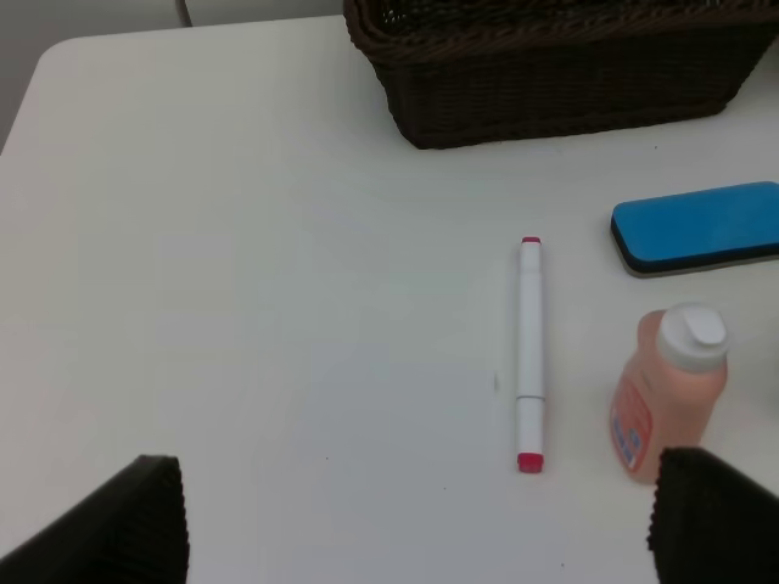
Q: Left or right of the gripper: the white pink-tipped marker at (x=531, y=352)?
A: right
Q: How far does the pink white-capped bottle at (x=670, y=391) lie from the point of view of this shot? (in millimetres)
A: 306 mm
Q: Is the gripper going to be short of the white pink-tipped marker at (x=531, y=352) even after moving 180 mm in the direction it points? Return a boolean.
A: true
